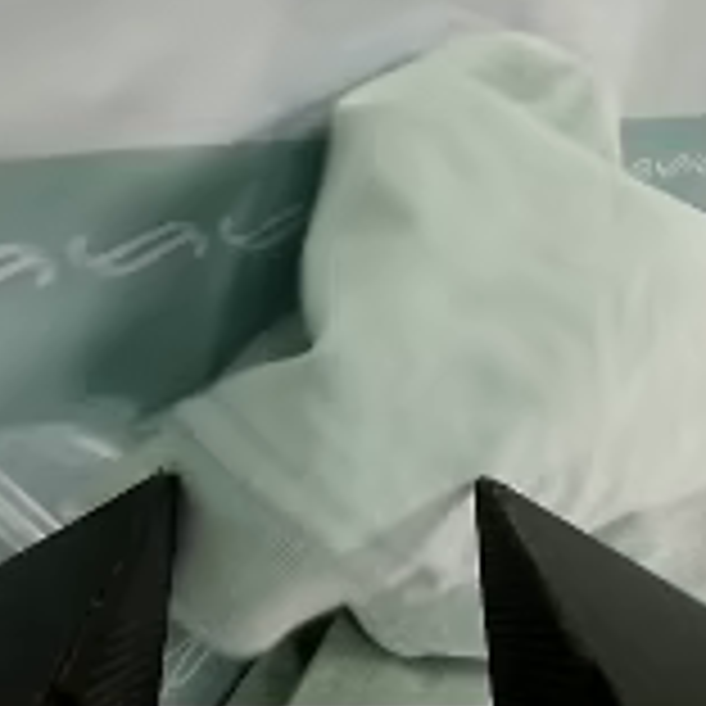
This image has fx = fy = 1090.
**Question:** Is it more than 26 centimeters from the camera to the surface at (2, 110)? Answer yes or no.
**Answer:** no

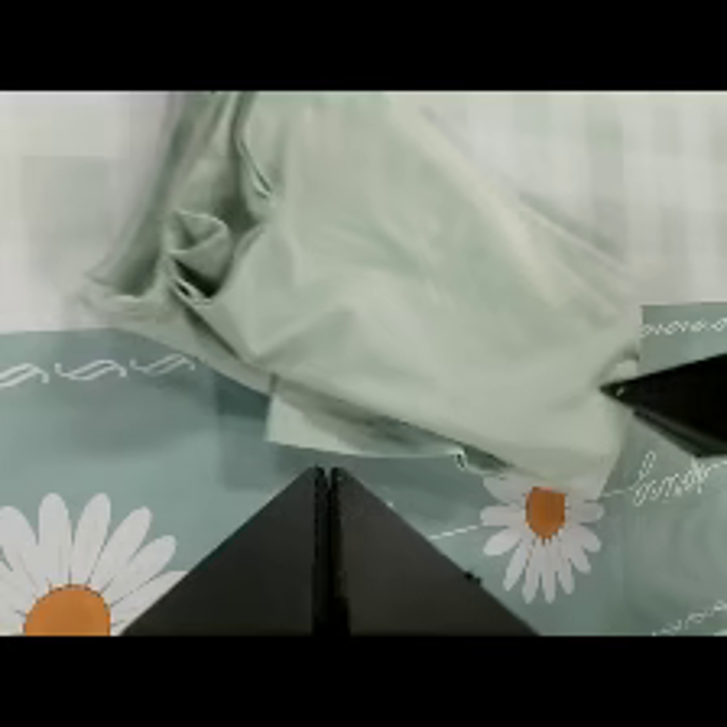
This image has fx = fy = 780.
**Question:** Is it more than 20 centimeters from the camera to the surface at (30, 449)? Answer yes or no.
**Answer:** yes

